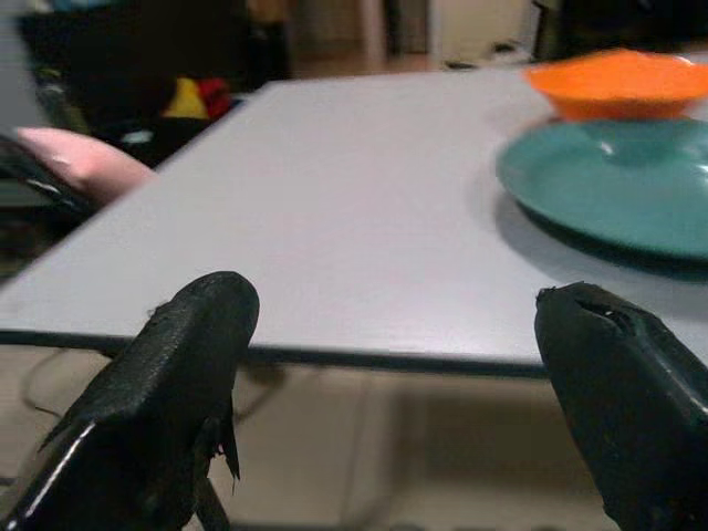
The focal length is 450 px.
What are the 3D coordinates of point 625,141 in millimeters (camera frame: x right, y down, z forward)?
(228, -108, 382)

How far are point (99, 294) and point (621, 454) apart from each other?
1.151ft

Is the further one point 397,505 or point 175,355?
point 397,505

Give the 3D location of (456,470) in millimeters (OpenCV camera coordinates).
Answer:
(184, 383, 848)

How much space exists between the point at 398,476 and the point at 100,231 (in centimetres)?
68.4

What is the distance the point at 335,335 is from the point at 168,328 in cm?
20.1

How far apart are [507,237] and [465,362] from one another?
122 millimetres

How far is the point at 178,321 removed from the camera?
0.074 meters

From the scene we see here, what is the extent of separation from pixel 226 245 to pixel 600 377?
331 millimetres

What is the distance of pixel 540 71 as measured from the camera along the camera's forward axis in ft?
1.576

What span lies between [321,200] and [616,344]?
13.97 inches

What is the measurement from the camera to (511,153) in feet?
1.214

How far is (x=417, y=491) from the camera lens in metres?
0.824

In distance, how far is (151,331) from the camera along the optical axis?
0.072 metres

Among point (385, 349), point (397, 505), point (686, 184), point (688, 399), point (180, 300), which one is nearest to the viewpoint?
point (688, 399)

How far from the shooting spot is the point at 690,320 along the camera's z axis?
0.246 m

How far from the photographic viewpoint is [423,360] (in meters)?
0.250

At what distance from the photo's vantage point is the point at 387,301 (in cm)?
29.0

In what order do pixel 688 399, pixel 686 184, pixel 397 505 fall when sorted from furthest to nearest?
pixel 397 505
pixel 686 184
pixel 688 399

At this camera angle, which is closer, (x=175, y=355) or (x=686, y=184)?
(x=175, y=355)

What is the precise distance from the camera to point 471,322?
0.267m

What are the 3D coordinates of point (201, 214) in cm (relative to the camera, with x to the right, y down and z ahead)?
(-14.6, -5.0, 41.8)
